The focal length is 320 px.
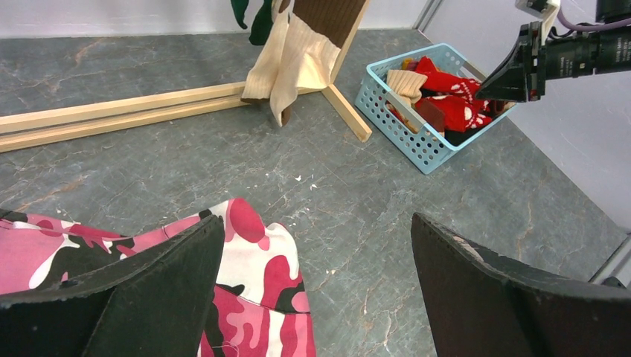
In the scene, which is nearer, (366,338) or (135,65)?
(366,338)

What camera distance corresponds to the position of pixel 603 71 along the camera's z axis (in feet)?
1.388

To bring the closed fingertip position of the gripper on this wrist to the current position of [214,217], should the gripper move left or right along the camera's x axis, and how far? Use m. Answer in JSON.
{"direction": "left", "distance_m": 0.043}

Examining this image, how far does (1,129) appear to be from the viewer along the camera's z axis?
337 mm

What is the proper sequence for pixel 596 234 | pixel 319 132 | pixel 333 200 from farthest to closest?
pixel 596 234
pixel 319 132
pixel 333 200

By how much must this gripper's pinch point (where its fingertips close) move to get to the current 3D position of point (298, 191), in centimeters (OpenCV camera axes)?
(-2.9, -0.2, 30.9)

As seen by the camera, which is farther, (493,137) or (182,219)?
(493,137)

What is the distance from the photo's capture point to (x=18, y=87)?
1.357ft

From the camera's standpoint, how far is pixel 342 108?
1.877 feet

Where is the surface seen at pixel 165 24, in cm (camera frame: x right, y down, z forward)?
(-27.5, -27.6, 56.6)

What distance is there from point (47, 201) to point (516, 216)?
2.275ft

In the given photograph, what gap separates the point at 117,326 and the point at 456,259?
0.090 m

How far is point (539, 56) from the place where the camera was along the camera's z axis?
44.3cm

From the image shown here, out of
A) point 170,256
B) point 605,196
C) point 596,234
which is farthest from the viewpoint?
point 605,196

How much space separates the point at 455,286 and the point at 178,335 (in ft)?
0.286

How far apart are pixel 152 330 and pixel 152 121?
0.420 meters

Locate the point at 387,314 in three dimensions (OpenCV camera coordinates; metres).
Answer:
(0.082, 0.167, 0.394)

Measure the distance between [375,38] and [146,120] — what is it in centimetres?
59.0

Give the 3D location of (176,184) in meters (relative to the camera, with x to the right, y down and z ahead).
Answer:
(-0.182, 0.007, 0.405)

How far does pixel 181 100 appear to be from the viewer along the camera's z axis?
43.8 cm

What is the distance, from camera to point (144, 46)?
52.9 cm

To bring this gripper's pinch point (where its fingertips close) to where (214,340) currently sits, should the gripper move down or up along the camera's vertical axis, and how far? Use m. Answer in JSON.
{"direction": "down", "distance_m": 0.128}

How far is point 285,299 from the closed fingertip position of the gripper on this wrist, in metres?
0.212

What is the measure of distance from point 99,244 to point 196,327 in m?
0.265

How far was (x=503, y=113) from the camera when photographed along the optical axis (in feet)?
1.995

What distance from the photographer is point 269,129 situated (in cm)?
50.9

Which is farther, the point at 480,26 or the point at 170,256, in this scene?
the point at 480,26
